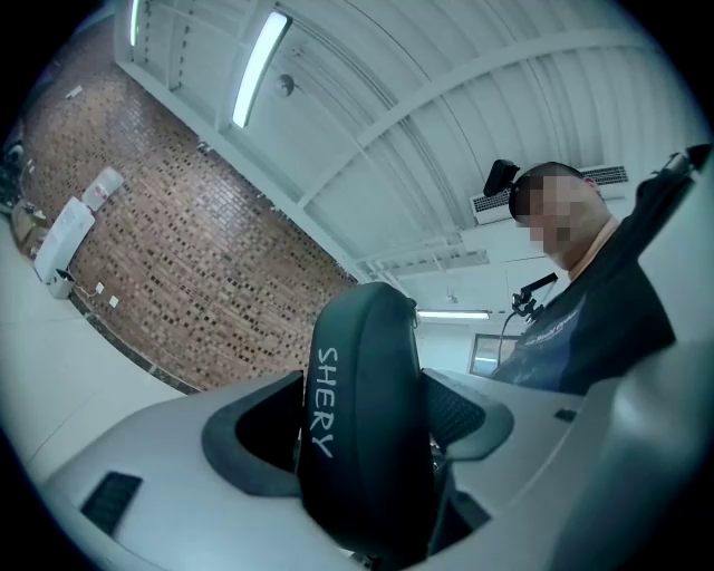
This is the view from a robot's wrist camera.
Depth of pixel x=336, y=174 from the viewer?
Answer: It's about 1.82 m away.
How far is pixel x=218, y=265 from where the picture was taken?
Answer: About 1.56 m.
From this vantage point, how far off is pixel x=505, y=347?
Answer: Estimated at 2.62 m.
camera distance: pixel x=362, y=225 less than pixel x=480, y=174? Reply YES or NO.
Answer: NO
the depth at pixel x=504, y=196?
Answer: 1.02 m, roughly.
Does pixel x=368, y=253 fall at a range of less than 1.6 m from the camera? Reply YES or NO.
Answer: NO
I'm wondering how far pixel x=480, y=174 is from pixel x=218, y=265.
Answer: My estimate is 2.84 m.
